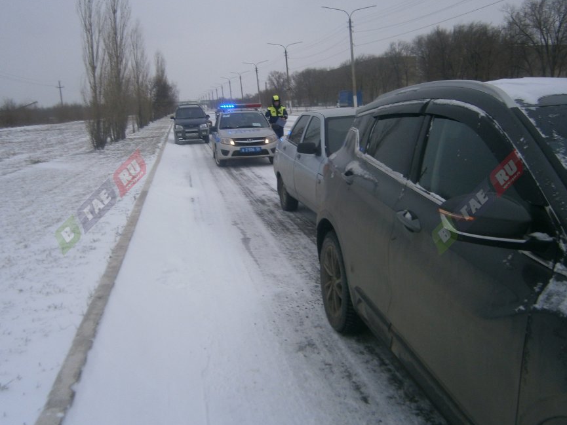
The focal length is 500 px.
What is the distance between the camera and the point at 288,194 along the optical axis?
8605mm

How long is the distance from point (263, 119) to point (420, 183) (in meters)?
14.2

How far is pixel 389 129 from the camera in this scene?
337 centimetres

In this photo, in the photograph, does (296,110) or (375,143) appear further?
(296,110)

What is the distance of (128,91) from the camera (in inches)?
1333

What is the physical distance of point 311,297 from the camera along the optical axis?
4847 millimetres

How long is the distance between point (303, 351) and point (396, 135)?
1769 millimetres

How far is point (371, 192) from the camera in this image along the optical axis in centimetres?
324

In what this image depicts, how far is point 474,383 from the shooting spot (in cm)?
202

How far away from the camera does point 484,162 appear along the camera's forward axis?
2.26 metres

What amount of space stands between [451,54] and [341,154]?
46329mm

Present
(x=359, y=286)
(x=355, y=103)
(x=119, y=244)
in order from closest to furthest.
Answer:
(x=359, y=286) → (x=119, y=244) → (x=355, y=103)

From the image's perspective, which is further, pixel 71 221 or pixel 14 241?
pixel 71 221

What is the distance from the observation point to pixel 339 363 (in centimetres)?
362

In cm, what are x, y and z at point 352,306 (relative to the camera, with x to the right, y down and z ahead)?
(53, 72, 382)

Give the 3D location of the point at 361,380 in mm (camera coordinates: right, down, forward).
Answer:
(532, 1145, 3391)

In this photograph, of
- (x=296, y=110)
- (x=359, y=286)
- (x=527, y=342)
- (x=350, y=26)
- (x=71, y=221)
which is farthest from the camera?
(x=296, y=110)

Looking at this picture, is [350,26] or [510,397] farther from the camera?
[350,26]

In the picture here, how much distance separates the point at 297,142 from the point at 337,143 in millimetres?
1362

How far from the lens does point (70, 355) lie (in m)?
3.56

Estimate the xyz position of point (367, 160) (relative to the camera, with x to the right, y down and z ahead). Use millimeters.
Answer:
(607, -380, 3573)

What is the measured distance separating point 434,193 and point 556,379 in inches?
46.3

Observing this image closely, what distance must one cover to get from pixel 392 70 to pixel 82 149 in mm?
46491
